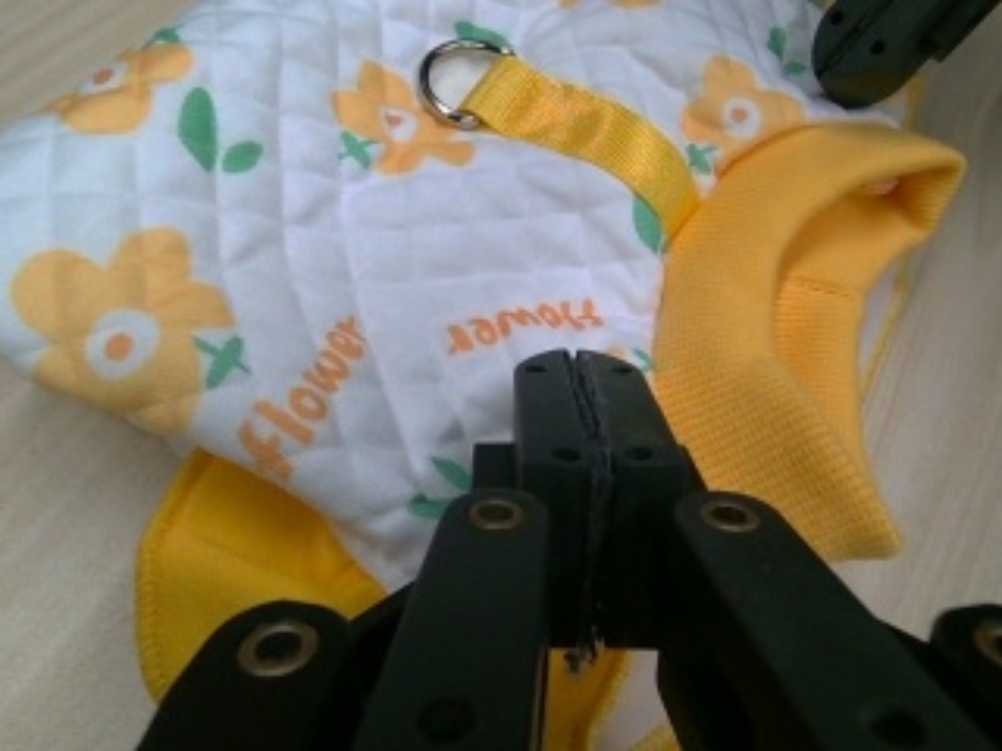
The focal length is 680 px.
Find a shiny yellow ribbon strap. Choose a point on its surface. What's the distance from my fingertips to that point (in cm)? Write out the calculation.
Where the fingertips would meet: at (571, 421), depth ≈ 11.4 cm
Shiny yellow ribbon strap: at (533, 107), depth ≈ 12.6 cm
Ahead = object depth − fingertip depth = 12.6 − 11.4 = 1.2 cm
Right of the fingertips ≈ -0.6 cm
Down from the fingertips ≈ -5.7 cm
Straight-line distance = √(ahead² + right² + down²) = √(1.2² + (-0.6)² + (-5.7)²) = 5.9 cm
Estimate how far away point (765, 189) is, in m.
0.130
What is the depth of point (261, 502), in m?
0.105
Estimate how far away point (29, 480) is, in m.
0.123
